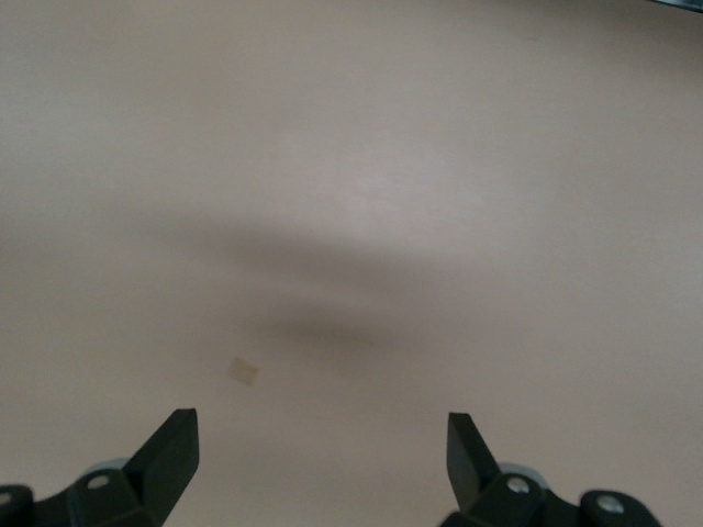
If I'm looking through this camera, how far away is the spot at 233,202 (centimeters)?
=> Roughly 44.2 cm
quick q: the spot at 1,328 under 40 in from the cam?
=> Yes
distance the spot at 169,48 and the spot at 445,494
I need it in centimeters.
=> Roughly 55.9 cm
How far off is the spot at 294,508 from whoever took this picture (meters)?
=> Roughly 0.481 m
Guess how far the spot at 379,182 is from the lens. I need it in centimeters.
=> Roughly 43.5 cm
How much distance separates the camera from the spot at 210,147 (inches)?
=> Roughly 17.1 in
